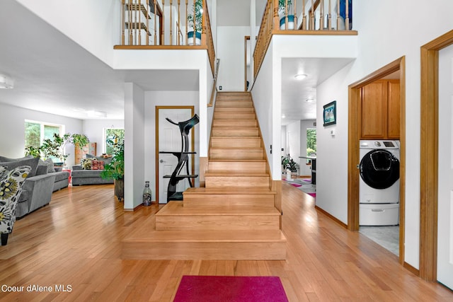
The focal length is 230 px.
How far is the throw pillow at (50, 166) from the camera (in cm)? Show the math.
Opposite edges: (47, 158), (53, 172)
Physical span ≈ 38.8 cm
Apparent span = sqrt((53 - 47)^2 + (172 - 158)^2) = 15 px
Distance from the camera = focal length * physical span / apparent span = 230 * 38.8 / 15 = 594.9 cm
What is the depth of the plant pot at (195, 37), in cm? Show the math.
Opposite edges: (192, 30), (192, 45)
Physical span ≈ 22.4 cm
Apparent span = 45 - 30 = 15 px
Distance from the camera = focal length * physical span / apparent span = 230 * 22.4 / 15 = 343.5 cm
